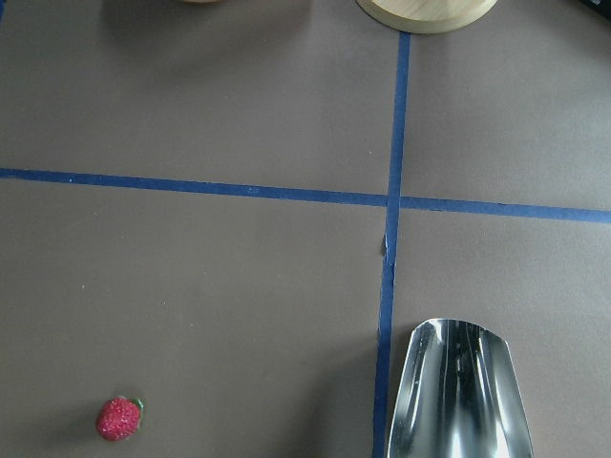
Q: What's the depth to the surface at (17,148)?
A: ~16 inches
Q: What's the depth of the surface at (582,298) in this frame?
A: ~13 inches
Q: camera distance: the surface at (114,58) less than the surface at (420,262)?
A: no
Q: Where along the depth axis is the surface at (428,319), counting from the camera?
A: ~14 inches
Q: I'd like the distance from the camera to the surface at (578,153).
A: ~14 inches
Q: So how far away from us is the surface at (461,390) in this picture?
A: ~13 inches
